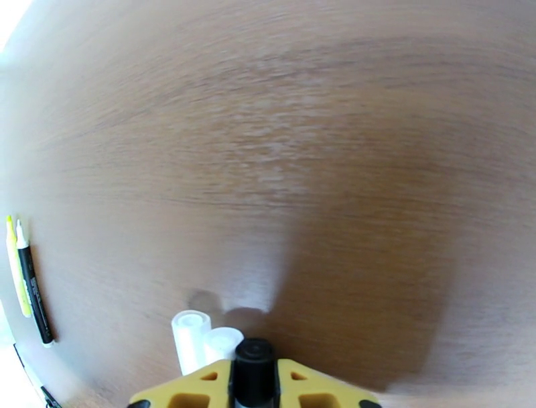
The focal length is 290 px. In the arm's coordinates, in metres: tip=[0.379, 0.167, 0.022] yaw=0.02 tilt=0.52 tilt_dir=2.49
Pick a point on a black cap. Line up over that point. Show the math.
Black cap: at (253, 355)
Going straight down, the gripper lands at: (268, 364)
Gap right in the image ≈ -0.003 m
Gap up in the image ≈ 0.008 m
Image right, in the arm's axes = (cos(yaw), sin(yaw)) = (cos(0.02), sin(0.02)) = (1.000, 0.020)
Image up, in the arm's axes = (-sin(yaw), cos(yaw)) = (-0.020, 1.000)
Move = gap right · image right + gap up · image up = -0.003 · (1.000, 0.020) + 0.008 · (-0.020, 1.000) = (-0.003, 0.008) m
Target = tip + move = (0.379, 0.167) + (-0.003, 0.008) = (0.376, 0.175) m
Distance to move = √((-0.003)² + 0.008²) = 0.009 m
Lined up to begin with (within 0.02 m)? 0.009 < 0.02, so yes
